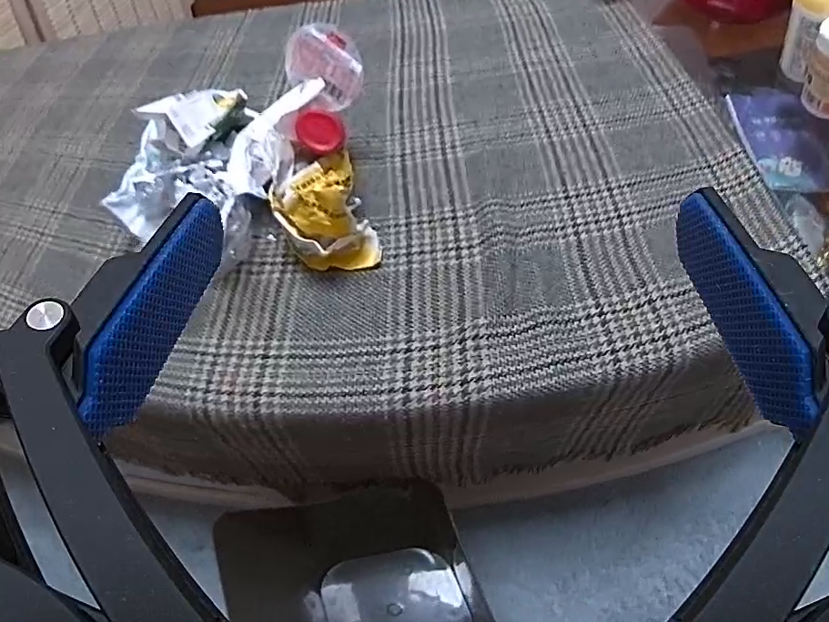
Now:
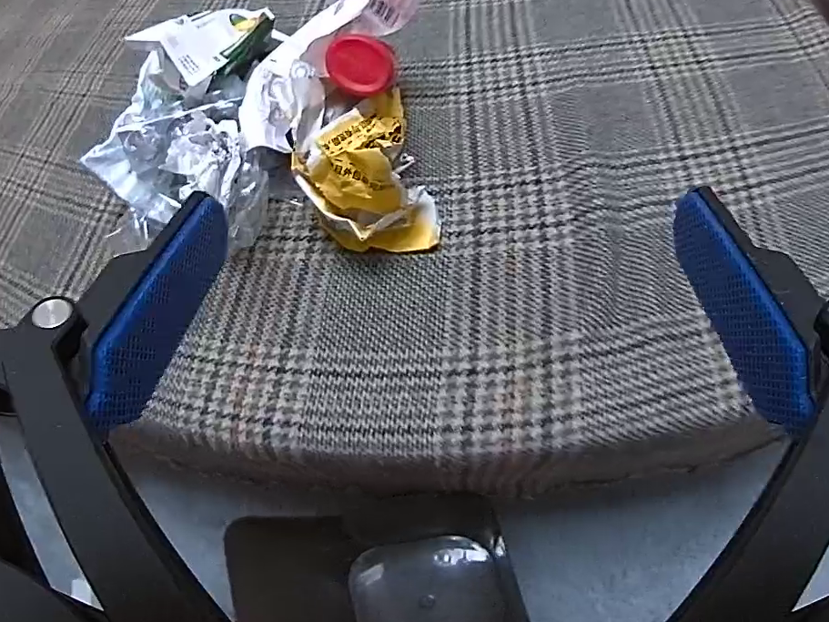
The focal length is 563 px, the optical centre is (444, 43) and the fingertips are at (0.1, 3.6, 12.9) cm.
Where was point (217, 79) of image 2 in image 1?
[209, 143]
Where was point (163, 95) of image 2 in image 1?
[162, 156]
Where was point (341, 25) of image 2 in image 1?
[304, 103]
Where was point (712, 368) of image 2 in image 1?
[589, 343]
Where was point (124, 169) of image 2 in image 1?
[135, 212]
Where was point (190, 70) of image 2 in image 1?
[189, 136]
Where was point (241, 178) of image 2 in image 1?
[232, 216]
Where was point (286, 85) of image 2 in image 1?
[265, 146]
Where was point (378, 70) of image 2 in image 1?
[333, 135]
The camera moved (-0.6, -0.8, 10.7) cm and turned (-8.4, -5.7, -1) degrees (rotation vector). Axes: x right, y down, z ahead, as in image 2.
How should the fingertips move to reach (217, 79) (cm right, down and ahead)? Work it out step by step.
Match in image 1: (209, 143)
Lens distortion: too large to triangulate
Depth by eye ≈ 31.8 cm
Right of the camera ≈ -13.6 cm
Down from the camera ≈ 2.2 cm
Offset = (right, down, depth) - fingertips = (-13.6, 2.2, 31.8) - (0.1, 3.6, 12.9) = (-13.7, -1.4, 18.9) cm
Between the fingers? no
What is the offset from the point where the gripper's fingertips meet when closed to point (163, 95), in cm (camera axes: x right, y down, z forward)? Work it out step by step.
Match in image 1: (162, 156)
Lens distortion: too large to triangulate
Depth by eye ≈ 32.8 cm
Right of the camera ≈ -18.1 cm
Down from the camera ≈ 3.3 cm
Offset = (right, down, depth) - fingertips = (-18.1, 3.3, 32.8) - (0.1, 3.6, 12.9) = (-18.2, -0.3, 19.9) cm
Between the fingers? no
